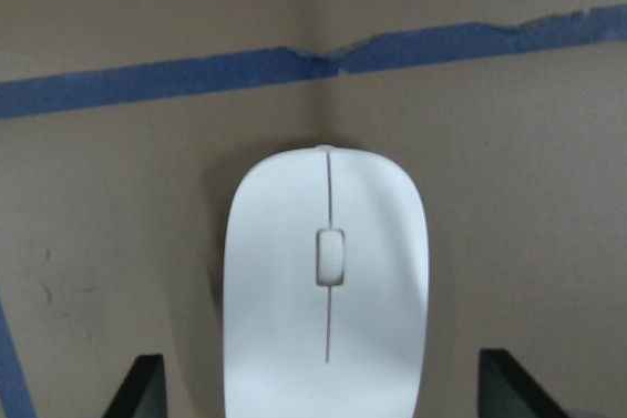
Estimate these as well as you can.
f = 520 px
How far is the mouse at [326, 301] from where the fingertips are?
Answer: The mouse at [326, 301] lies roughly 2.7cm from the fingertips.
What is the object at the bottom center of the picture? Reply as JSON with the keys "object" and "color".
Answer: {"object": "computer mouse", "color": "white"}
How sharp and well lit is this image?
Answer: Slightly soft focus, with dim, diffuse lighting
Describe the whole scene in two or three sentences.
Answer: A white computer mouse with a scroll wheel lies on a plain brown surface, seen from above. A strip of blue tape with a ragged edge runs across the top, and another piece of blue tape shows at the lower left. Two dark shapes, likely the gripper's fingers, poke in at the bottom on either side of the mouse.
